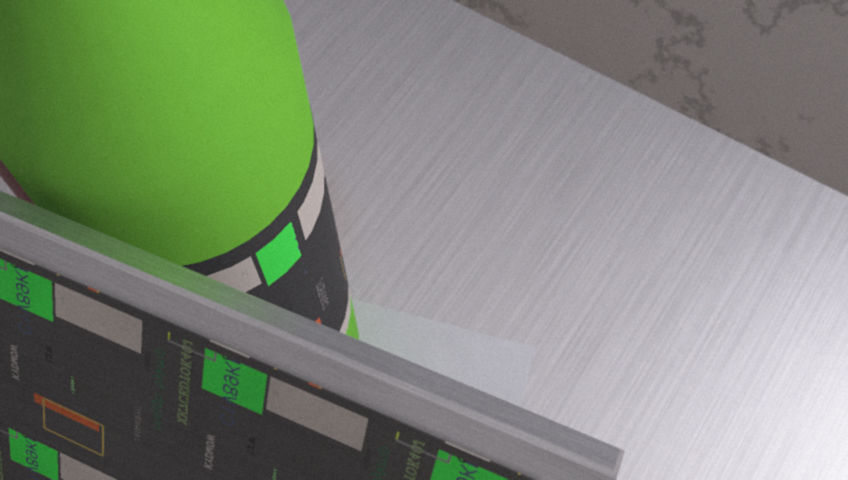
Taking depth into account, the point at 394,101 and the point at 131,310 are 265 mm apart.
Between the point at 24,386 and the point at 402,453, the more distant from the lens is the point at 24,386.
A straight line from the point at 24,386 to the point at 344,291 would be 129 mm long.
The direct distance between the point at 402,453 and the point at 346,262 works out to 223 mm.
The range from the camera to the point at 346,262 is 406 mm.
